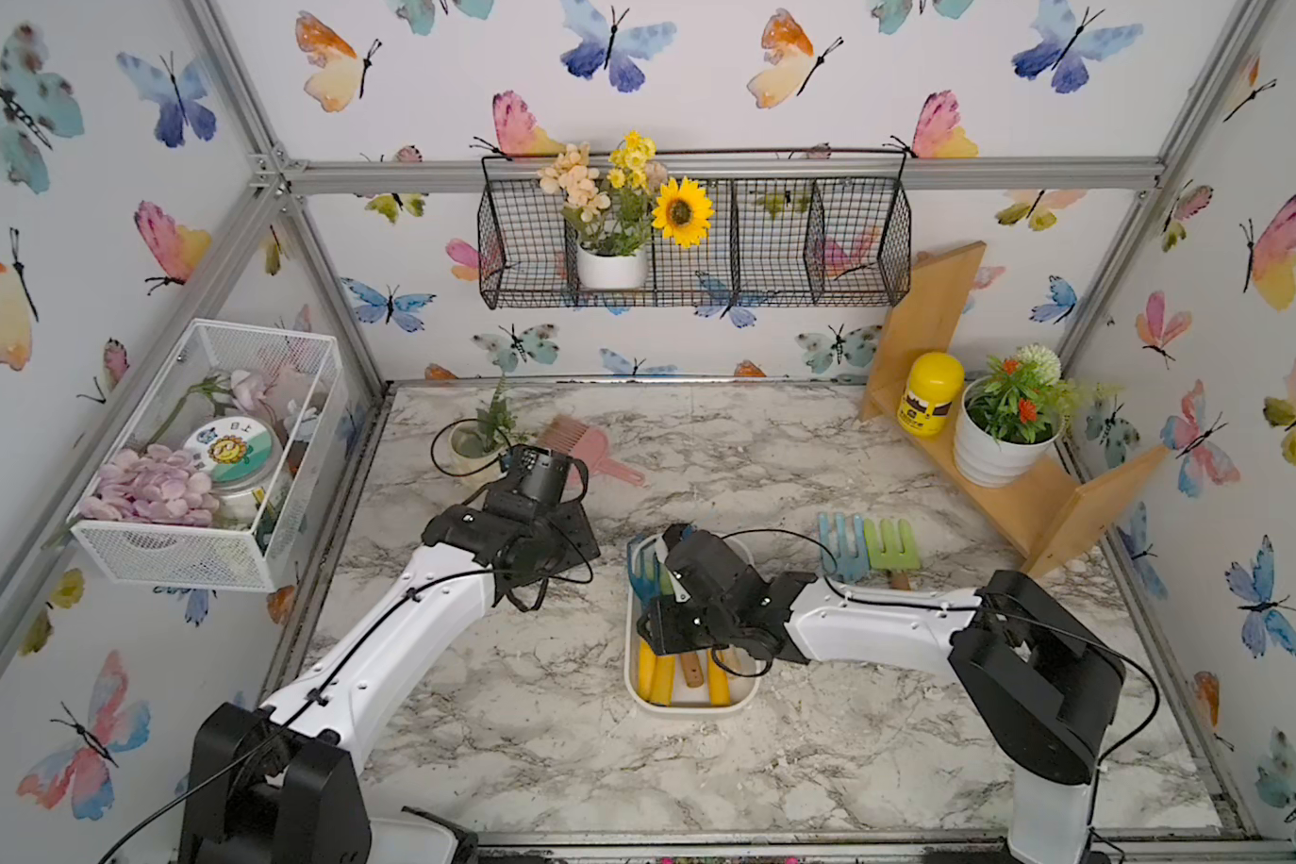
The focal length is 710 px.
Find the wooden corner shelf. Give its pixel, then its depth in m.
(1038, 521), 0.956 m
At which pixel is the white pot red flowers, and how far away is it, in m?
(1010, 413), 0.885 m
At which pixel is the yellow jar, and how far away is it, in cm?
(936, 377), 99.5 cm
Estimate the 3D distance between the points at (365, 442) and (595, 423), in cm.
40.1
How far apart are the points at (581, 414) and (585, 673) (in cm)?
45.5
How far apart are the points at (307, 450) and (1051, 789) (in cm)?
72.0
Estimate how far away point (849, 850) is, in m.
0.784
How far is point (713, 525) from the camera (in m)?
1.060
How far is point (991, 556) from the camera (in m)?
1.024
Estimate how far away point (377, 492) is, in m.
1.094
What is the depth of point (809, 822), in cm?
80.2
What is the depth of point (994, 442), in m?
0.891
